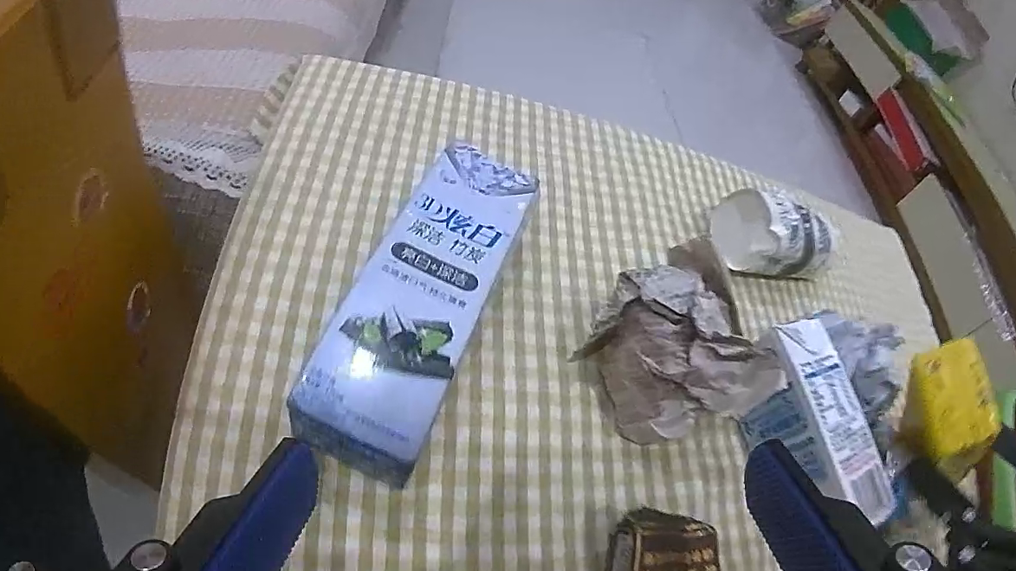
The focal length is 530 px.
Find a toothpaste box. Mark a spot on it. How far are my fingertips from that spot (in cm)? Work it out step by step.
Where the fingertips would meet: pixel (532, 438), depth ≈ 13.1 cm
Toothpaste box: pixel (365, 397), depth ≈ 16.7 cm
Forward = object depth - fingertip depth = 16.7 - 13.1 = 3.6 cm
Right of the fingertips ≈ -5.4 cm
Down from the fingertips ≈ -0.3 cm
Total distance = √(forward² + right² + down²) = √(3.6² + (-5.4)² + (-0.3)²) = 6.5 cm
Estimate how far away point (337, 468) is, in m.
0.19
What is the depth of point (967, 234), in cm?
109.6
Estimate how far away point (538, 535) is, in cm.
20.0
